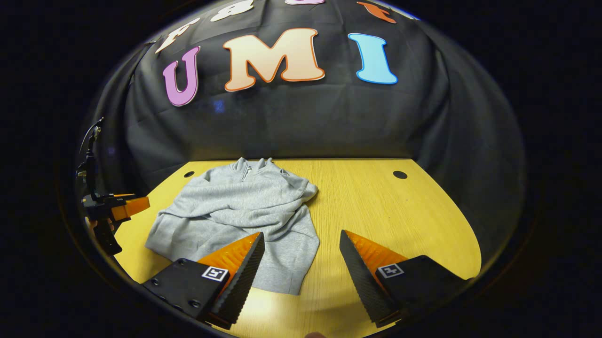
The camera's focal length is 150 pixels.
what depth is the surface at column 216, row 80 at
1) 17 centimeters
2) 26 centimeters
3) 10 centimeters
4) 42 centimeters
4

Estimate the true distance between the surface at column 260, row 154 and the surface at column 178, row 140.
1) 47 centimeters
2) 27 centimeters
3) 81 centimeters
1

how far apart the surface at column 375, row 256 and the surface at column 208, row 226
1) 5 centimeters
2) 35 centimeters
3) 19 centimeters
4) 10 centimeters
2

Estimate how far the surface at column 381, row 89 lies from the surface at column 205, row 100 in the physical scene.
1) 139 centimeters
2) 71 centimeters
2

Could you estimate how far the surface at column 205, row 100 is from the camera?
1) 47 centimeters
2) 79 centimeters
3) 135 centimeters
4) 229 centimeters
1

